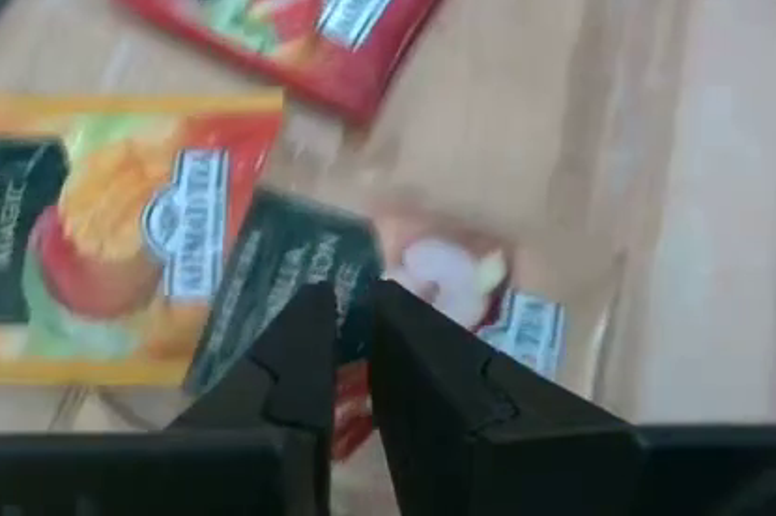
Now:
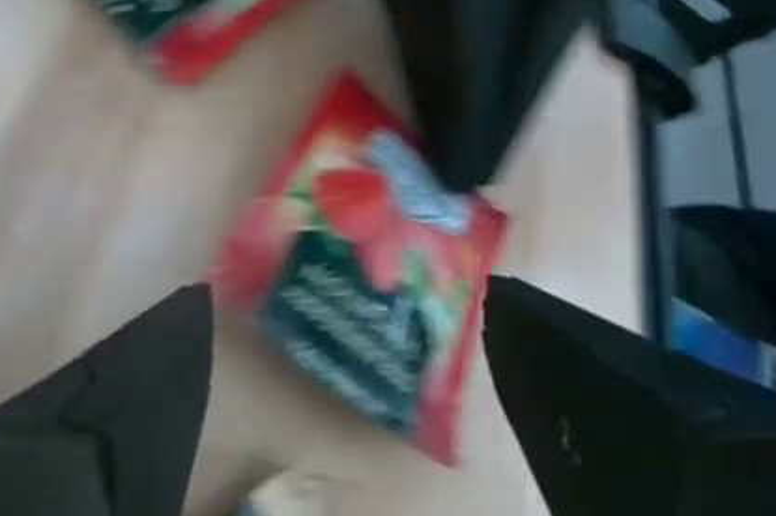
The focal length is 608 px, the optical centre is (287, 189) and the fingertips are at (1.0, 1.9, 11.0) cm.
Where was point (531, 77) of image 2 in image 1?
out of view
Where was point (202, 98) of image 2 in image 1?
out of view
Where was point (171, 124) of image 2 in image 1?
[707, 10]
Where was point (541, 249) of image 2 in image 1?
out of view
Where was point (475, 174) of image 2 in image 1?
out of view
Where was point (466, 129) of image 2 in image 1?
out of view
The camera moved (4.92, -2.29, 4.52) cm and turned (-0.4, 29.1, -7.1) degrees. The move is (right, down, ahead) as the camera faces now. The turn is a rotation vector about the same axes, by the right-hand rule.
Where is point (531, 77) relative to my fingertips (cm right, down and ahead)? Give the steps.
Match in image 1: out of view, so can't triangulate
Depth ≈ 14.0 cm
Right of the camera = (x − centre x) × depth ÷ focal length = (531 − 287) × 14.0 ÷ 608 = 5.6 cm
Down from the camera = (y − centre y) × depth ÷ focal length = (77 − 189) × 14.0 ÷ 608 = -2.6 cm
Offset = (right, down, depth) − fingertips = (5.6, -2.6, 14.0) − (1.0, 1.9, 11.0) = (4.6, -4.5, 3.0) cm
Between the fingers? no
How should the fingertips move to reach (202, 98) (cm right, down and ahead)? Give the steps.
Match in image 1: out of view, so can't triangulate
Depth ≈ 14.0 cm
Right of the camera = (x − centre x) × depth ÷ focal length = (202 − 287) × 14.0 ÷ 608 = -2.0 cm
Down from the camera = (y − centre y) × depth ÷ focal length = (98 − 189) × 14.0 ÷ 608 = -2.1 cm
Offset = (right, down, depth) − fingertips = (-2.0, -2.1, 14.0) − (1.0, 1.9, 11.0) = (-3.0, -4.0, 3.0) cm
Between the fingers? no
